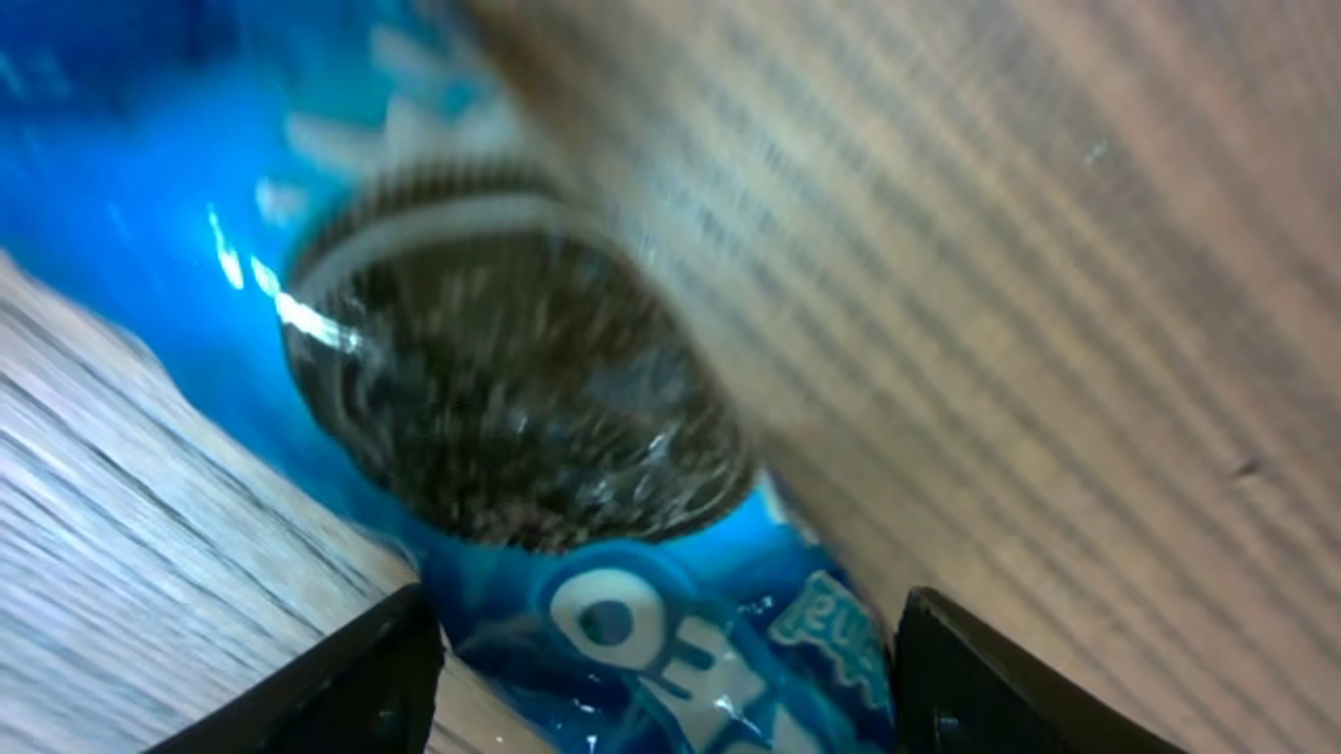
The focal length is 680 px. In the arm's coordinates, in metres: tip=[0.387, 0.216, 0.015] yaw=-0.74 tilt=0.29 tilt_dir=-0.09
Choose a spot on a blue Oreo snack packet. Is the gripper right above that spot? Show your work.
Blue Oreo snack packet: pixel (286, 191)
Where the gripper would land: (662, 623)
Error right in the picture ≈ -0.040 m
Error up in the picture ≈ 0.058 m
Picture right, in the arm's axes = (cos(yaw), sin(yaw)) = (cos(-0.74), sin(-0.74)) = (0.738, -0.674)
Picture up, in the arm's axes = (-sin(yaw), cos(yaw)) = (0.674, 0.738)
Move = error right * picture right + error up * picture up = -0.040 * (0.738, -0.674) + 0.058 * (0.674, 0.738) = (0.010, 0.070) m
Target = tip + move = (0.387, 0.216) + (0.010, 0.070) = (0.397, 0.286) m
Distance to move = sqrt(0.010^2 + 0.070^2) = 0.071 m
Lined up (within 0.02 m)? 0.071 >= 0.02, so no
